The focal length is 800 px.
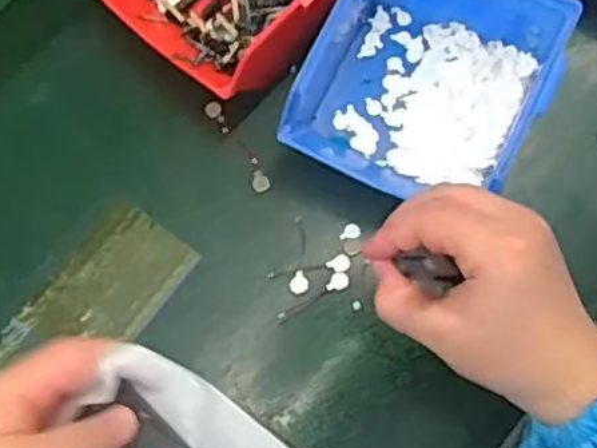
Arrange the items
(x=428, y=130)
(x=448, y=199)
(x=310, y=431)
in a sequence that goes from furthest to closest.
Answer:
(x=428, y=130), (x=310, y=431), (x=448, y=199)

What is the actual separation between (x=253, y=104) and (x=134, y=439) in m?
0.22

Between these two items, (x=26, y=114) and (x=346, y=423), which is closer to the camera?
(x=346, y=423)

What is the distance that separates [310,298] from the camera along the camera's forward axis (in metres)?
0.44

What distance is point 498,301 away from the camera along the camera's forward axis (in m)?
0.33

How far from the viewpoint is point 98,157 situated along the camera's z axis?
46.9 centimetres

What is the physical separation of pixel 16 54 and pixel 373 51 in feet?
0.70

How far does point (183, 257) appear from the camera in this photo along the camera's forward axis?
455 mm

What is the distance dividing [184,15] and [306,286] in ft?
0.60

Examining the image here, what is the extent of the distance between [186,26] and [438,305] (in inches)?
9.82

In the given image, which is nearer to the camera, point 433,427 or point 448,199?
point 448,199

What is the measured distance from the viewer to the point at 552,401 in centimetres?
34.1

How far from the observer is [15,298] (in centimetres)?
44.5

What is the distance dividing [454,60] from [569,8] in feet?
0.25

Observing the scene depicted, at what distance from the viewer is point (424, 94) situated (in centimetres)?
47.9

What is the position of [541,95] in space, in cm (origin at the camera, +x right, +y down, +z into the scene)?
(12.4, -6.5, 40.8)

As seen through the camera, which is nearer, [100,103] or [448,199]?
[448,199]

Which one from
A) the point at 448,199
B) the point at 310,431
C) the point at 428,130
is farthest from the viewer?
the point at 428,130

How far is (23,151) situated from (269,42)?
15.8 cm

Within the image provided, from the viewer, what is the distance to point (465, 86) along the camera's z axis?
479 millimetres

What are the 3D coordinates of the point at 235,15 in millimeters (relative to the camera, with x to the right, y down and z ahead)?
(-38, -125, 486)

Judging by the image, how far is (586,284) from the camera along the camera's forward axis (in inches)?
17.35

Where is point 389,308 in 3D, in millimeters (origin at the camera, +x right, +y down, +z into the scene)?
(40, 37, 353)
